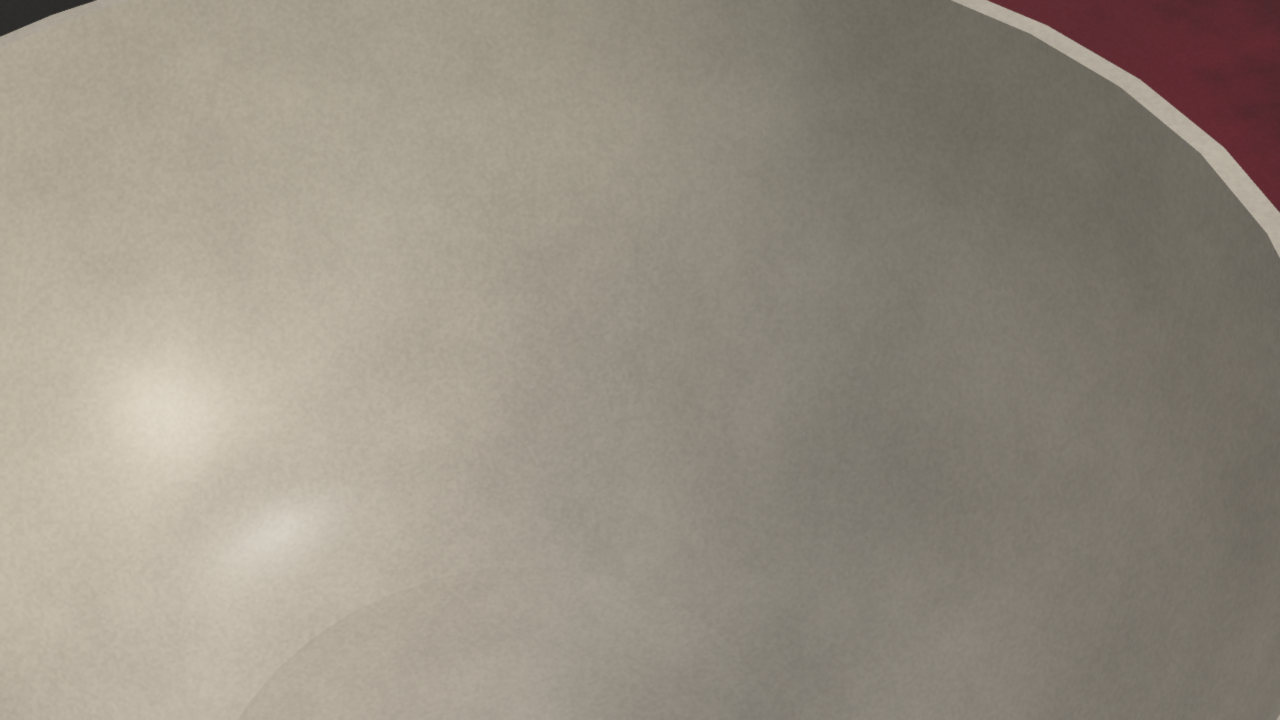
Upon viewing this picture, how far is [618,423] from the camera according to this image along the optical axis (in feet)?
0.890

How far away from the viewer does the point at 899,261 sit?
0.251m

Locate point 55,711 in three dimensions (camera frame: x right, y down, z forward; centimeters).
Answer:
(-7.8, 4.7, 23.7)

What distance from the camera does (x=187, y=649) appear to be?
25.1 centimetres

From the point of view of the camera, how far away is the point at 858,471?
254mm

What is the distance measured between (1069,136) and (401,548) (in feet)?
0.372

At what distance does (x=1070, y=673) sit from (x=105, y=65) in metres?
0.154

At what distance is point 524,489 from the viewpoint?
10.67 inches

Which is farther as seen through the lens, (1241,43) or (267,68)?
(1241,43)

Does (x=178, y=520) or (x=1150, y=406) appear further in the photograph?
(x=178, y=520)

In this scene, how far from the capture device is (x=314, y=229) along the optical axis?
0.270 metres

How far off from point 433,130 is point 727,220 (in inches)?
1.84

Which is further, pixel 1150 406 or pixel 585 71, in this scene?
pixel 585 71

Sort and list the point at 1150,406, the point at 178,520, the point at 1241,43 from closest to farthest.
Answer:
the point at 1150,406 < the point at 178,520 < the point at 1241,43

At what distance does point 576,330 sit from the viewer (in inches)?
10.78

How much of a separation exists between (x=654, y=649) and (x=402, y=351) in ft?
0.203

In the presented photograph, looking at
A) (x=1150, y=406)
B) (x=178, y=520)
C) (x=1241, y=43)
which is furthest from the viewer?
(x=1241, y=43)

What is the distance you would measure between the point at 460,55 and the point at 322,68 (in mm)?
20

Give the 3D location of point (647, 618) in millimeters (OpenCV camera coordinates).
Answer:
(1, 37, 255)

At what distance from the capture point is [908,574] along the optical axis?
243 millimetres

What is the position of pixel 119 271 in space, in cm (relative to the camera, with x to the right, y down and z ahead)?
(-7.6, -1.3, 25.9)

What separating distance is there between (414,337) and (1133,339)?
0.362ft

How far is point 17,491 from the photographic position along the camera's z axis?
24.7cm
